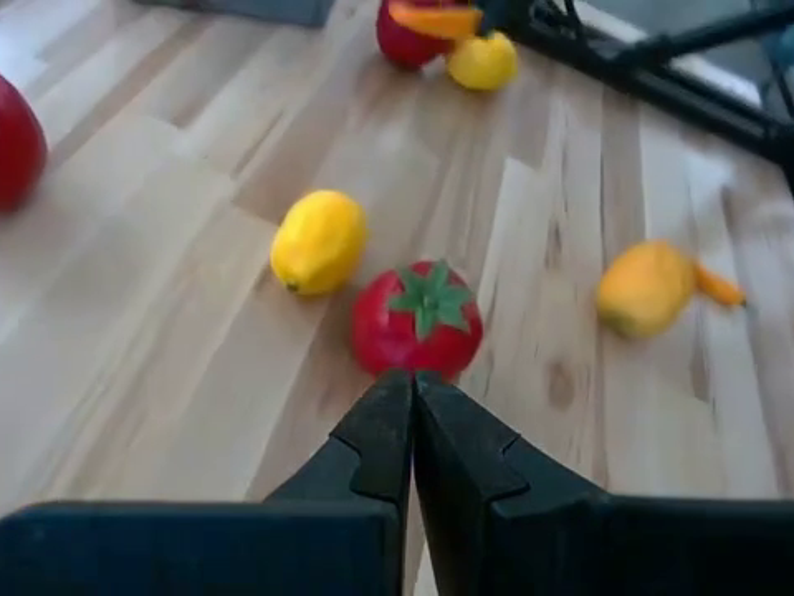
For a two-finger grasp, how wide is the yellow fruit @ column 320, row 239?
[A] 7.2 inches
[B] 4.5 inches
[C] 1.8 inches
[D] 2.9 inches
C
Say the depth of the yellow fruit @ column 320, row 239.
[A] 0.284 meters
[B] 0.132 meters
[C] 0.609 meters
A
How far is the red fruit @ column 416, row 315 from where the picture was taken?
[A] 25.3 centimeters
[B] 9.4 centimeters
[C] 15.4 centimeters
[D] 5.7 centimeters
A
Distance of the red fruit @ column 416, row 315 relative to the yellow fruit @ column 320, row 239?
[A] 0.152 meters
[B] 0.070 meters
B
